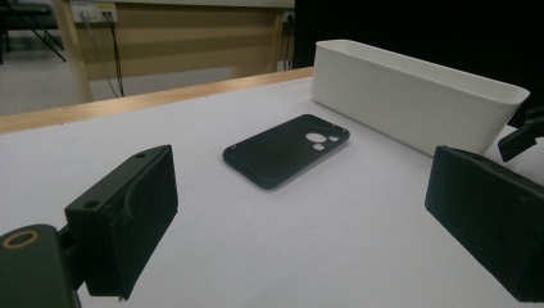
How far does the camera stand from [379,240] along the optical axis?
24.0 cm

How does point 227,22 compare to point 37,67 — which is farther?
point 37,67

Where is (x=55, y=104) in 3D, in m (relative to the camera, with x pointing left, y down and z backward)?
(1.376, -0.317, -1.759)

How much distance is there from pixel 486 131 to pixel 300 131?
21.5 centimetres

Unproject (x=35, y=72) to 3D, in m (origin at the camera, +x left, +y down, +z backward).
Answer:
(1.834, -0.634, -2.142)

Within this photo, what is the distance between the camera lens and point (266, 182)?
0.912ft

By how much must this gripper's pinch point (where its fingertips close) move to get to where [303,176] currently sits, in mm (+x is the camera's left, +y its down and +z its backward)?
(-25, 22, -193)

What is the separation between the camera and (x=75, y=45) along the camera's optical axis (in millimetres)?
1229

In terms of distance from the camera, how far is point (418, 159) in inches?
14.13

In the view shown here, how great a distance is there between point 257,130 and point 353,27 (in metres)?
1.08

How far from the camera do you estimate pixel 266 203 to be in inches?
10.38

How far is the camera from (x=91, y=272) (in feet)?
0.21

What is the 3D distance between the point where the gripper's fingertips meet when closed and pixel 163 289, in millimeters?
141

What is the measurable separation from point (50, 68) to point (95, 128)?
254.6cm

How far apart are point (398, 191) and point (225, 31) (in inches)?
61.85

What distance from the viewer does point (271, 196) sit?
0.893ft

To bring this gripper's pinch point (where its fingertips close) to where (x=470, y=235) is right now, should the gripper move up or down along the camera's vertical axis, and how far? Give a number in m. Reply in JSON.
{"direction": "down", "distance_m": 0.023}

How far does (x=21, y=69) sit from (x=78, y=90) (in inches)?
38.71

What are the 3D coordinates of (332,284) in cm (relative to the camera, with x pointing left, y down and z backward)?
(-4.4, 9.4, -20.1)

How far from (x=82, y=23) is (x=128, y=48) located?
0.20 m

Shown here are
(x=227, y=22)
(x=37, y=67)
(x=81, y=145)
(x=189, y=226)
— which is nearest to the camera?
(x=189, y=226)

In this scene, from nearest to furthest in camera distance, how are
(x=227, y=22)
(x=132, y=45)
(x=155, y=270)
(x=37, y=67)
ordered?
(x=155, y=270) < (x=132, y=45) < (x=227, y=22) < (x=37, y=67)

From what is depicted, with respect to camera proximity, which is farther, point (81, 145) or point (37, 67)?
point (37, 67)

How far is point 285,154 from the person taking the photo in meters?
0.33

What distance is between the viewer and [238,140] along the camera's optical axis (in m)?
0.35

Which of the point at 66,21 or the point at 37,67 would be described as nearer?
the point at 66,21

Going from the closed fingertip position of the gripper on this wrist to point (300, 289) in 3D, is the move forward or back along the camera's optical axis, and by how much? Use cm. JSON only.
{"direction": "forward", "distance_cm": 8.4}
